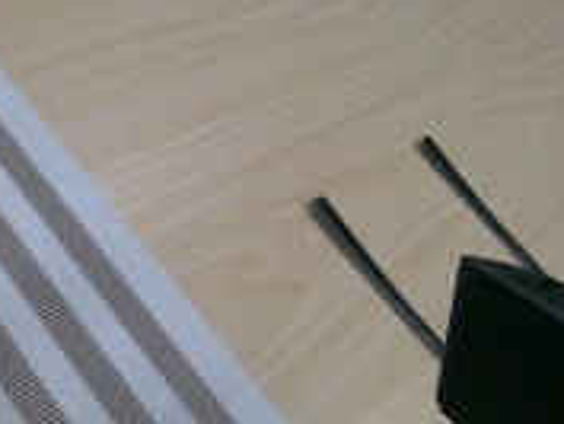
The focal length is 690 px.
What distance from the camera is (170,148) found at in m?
0.279

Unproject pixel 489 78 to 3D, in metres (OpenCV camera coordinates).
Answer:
(0.109, -0.072, 0.415)

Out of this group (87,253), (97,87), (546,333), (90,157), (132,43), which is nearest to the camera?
(546,333)

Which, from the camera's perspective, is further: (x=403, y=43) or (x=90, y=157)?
(x=403, y=43)

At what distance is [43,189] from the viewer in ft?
0.784

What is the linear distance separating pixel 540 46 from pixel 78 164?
0.317 meters

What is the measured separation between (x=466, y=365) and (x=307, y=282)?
169mm

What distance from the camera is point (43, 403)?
194 millimetres

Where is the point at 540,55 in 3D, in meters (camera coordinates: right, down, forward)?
(0.146, -0.091, 0.454)

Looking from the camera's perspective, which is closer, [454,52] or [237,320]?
[237,320]

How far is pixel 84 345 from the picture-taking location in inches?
8.32

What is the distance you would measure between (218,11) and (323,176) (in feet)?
0.347

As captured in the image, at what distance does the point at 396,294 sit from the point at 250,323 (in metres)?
0.068

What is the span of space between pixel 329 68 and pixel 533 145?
0.115m

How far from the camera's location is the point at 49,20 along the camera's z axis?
0.962ft

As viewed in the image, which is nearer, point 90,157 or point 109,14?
point 90,157

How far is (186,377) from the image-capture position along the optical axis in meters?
0.222

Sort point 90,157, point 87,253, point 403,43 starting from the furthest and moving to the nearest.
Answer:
point 403,43 > point 90,157 > point 87,253

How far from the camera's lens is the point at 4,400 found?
0.189 m

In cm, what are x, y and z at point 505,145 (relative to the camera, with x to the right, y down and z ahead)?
(10.8, -3.3, 38.1)

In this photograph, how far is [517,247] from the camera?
0.334m

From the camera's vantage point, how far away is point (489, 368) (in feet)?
0.319

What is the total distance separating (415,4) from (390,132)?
0.120 m
